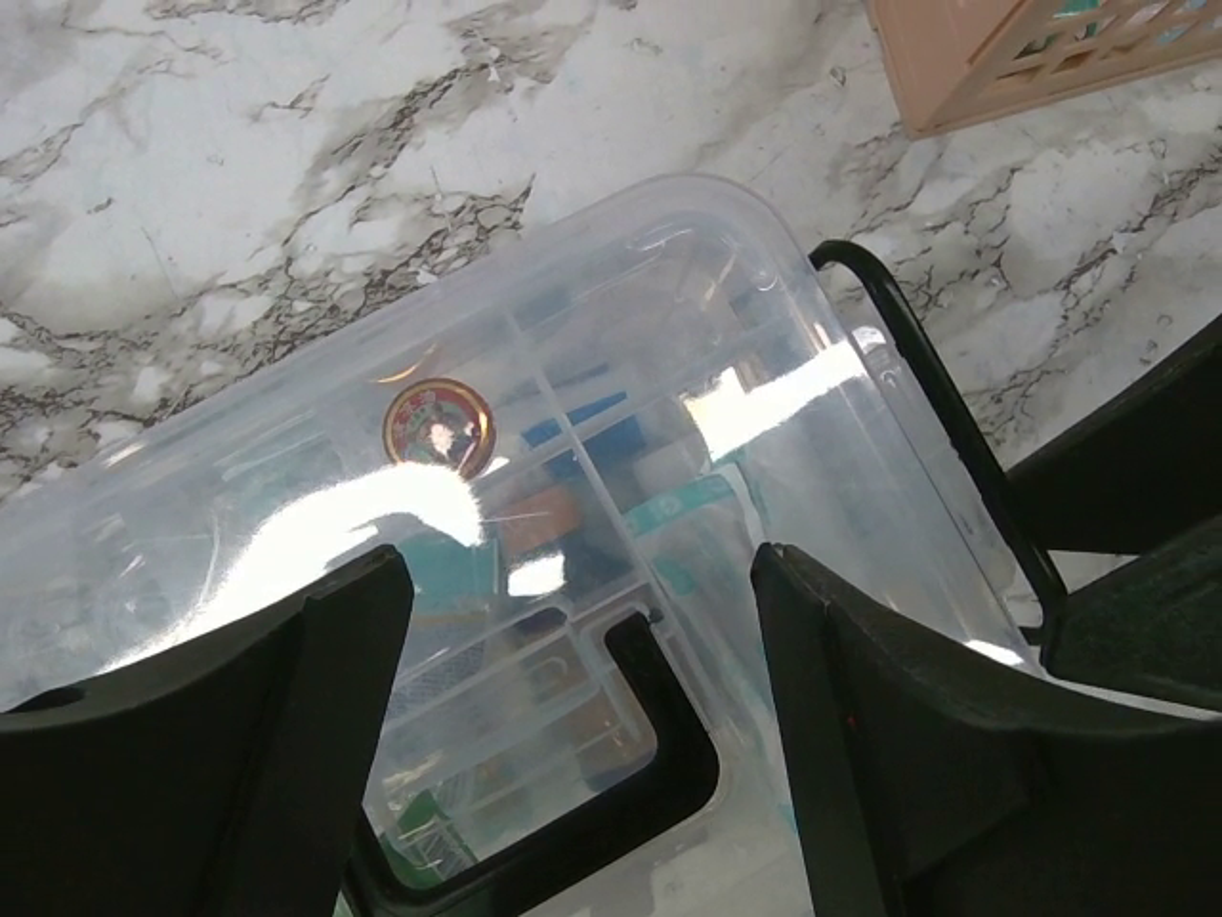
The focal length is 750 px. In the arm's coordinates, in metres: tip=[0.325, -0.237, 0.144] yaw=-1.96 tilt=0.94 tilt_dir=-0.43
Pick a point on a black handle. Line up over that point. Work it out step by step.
Black handle: at (663, 793)
Where the gripper would land: (581, 558)
Offset right in the image ≈ 0.016 m
Offset up in the image ≈ -0.046 m
Image right, in the arm's axes = (cos(yaw), sin(yaw)) = (cos(-1.96), sin(-1.96)) = (-0.379, -0.925)
Image up, in the arm's axes = (-sin(yaw), cos(yaw)) = (0.925, -0.379)
Move = offset right * image right + offset up * image up = 0.016 * (-0.379, -0.925) + (-0.046) * (0.925, -0.379) = (-0.049, 0.003) m
Target = tip + move = (0.325, -0.237) + (-0.049, 0.003) = (0.276, -0.234) m
Distance to move = sqrt((-0.049)^2 + 0.003^2) = 0.049 m
Lined up before moving (within 0.02 m)? 0.049 >= 0.02, so no
